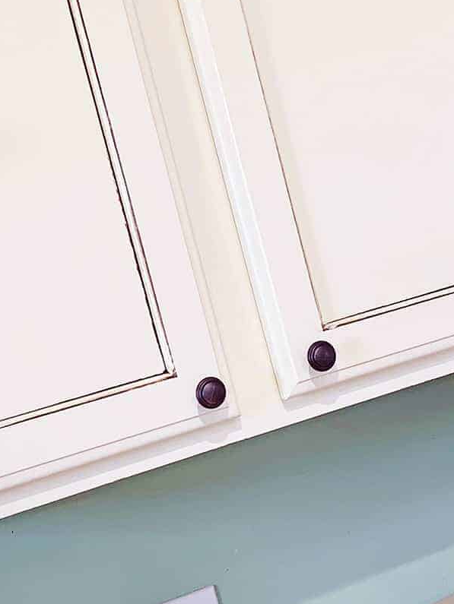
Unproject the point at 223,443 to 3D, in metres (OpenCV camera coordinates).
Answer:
(0.00, 0.14, 1.10)

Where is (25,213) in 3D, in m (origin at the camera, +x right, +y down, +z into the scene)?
(-0.19, -0.08, 1.02)

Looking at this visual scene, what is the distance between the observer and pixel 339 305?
114cm

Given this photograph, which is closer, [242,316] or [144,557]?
[242,316]

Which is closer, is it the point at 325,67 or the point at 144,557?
the point at 325,67

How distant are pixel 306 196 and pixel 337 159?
0.18 ft

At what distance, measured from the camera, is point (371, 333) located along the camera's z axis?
1.15m

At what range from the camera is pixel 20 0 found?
3.43 feet

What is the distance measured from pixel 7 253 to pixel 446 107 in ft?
1.71

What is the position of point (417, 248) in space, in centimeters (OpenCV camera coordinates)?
(21, -6, 118)

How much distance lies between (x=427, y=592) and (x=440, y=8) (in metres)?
0.80

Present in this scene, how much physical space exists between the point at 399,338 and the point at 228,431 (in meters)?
0.21

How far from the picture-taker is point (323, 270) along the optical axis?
44.7 inches

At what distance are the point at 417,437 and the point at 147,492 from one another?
42 cm

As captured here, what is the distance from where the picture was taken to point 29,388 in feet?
3.29

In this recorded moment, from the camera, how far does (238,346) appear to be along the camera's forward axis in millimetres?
1113

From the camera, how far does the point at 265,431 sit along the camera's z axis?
1129 millimetres

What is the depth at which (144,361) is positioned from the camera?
105cm

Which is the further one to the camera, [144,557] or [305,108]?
[144,557]

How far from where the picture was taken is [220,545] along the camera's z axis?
4.65ft
